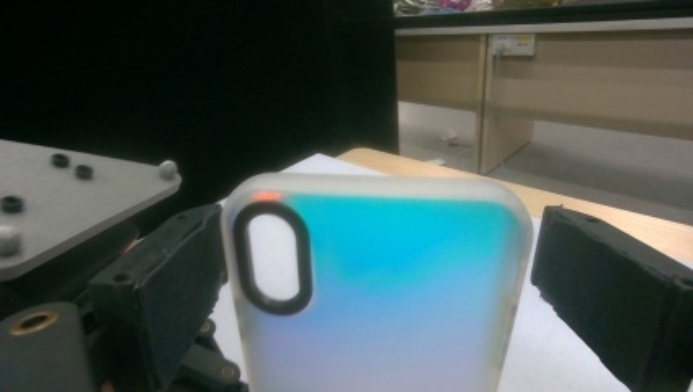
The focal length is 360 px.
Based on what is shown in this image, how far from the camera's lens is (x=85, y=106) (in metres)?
0.895

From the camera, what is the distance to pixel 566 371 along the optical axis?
231 mm

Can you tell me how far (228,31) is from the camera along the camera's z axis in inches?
46.85

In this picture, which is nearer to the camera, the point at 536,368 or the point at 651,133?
the point at 536,368

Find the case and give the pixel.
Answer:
[376,294]

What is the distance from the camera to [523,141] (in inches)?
81.33

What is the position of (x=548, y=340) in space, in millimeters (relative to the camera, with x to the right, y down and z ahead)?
(145, 104, 253)

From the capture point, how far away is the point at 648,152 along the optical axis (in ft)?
6.071

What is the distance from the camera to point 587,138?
2077 millimetres

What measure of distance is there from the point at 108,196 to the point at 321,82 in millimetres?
1489

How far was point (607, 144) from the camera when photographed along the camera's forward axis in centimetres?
198.5

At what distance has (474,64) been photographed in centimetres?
159.7

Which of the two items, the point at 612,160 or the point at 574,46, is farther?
the point at 612,160

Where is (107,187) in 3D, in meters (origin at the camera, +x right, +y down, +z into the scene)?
(-0.068, -0.003, 0.101)

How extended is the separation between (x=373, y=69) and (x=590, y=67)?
0.809m

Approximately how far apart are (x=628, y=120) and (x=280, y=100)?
1.323m

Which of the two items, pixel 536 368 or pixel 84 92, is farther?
pixel 84 92

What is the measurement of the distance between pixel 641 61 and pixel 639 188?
63.6 centimetres
